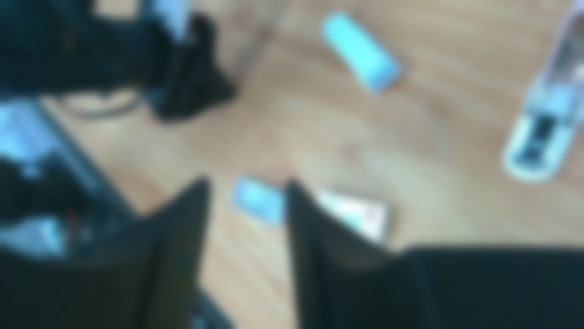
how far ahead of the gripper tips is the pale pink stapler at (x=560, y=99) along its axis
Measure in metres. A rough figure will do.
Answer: 0.07 m ahead.
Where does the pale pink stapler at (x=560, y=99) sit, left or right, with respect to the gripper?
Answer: Pretty sure it's right.
